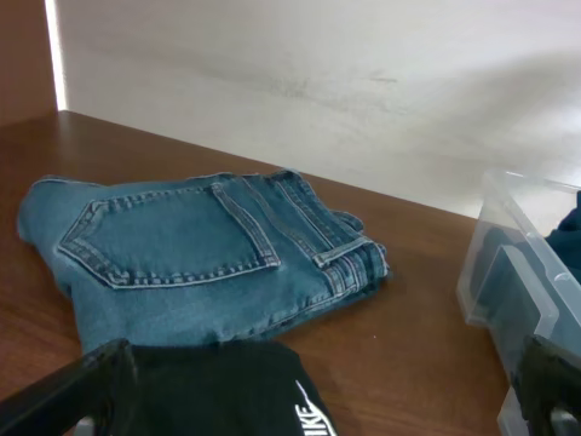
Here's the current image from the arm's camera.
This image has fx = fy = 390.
Q: If a printed copy of the photo were rotated by 180 degrees once, where would the jeans located at <201, 260> be, left or right?
A: right
Q: Hooking the jeans located at <201, 260> and towing it rightward across the picture would take it which way, toward the centre or away from the centre?
A: toward the centre
